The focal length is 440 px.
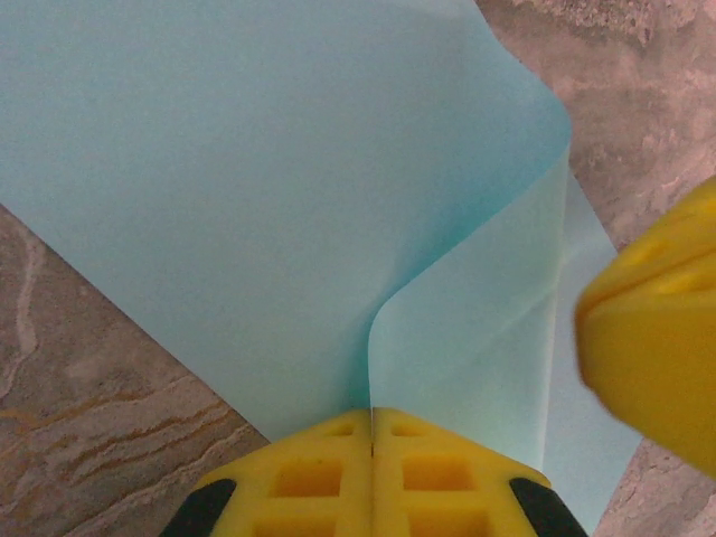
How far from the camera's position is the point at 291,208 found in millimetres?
85

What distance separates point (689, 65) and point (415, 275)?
116 mm

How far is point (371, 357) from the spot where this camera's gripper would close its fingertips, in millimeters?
16

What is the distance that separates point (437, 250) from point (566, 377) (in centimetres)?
5.5

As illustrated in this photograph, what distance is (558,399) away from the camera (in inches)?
4.68

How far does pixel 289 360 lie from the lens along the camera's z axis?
0.285 ft

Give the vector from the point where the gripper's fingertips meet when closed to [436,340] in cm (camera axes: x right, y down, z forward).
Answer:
(1.5, -1.9, 0.7)

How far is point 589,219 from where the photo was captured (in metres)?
0.12

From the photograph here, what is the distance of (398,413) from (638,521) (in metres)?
0.11

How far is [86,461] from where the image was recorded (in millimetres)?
73

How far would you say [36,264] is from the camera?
0.07 metres

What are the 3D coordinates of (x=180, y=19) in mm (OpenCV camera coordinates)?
(-32, -43, 75)

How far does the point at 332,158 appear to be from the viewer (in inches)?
3.47

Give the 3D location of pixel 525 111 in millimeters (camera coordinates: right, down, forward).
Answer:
(40, -39, 108)

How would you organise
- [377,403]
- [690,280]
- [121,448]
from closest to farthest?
[690,280]
[121,448]
[377,403]

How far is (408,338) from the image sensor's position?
0.10 metres

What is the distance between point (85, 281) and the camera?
7.2 centimetres

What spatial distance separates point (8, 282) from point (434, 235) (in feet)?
0.26

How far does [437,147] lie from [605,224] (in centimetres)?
5.9

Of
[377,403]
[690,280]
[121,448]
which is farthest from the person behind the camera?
[377,403]

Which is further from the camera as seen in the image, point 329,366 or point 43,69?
point 329,366

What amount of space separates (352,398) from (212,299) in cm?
3.6

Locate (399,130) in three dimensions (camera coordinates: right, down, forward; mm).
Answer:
(8, -30, 94)

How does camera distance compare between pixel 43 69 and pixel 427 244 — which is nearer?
pixel 43 69

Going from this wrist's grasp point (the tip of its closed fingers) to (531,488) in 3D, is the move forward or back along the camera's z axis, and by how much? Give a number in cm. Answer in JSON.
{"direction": "back", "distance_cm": 3.2}

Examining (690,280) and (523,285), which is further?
(523,285)

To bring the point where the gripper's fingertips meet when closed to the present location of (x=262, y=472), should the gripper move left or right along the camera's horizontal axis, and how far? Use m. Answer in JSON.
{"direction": "left", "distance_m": 0.017}
